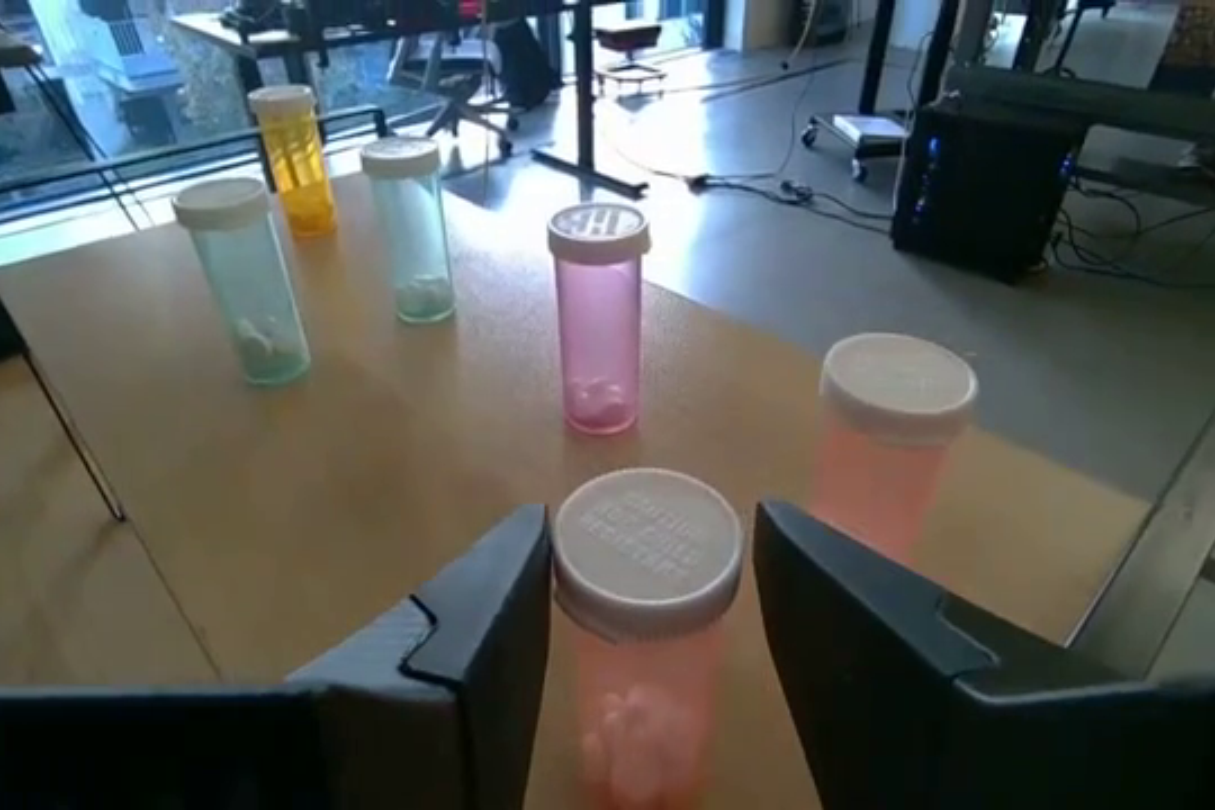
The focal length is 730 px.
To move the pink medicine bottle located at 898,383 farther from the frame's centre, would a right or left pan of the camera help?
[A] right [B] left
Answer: B
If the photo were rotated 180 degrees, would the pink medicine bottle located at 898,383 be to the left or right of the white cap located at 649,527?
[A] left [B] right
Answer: A
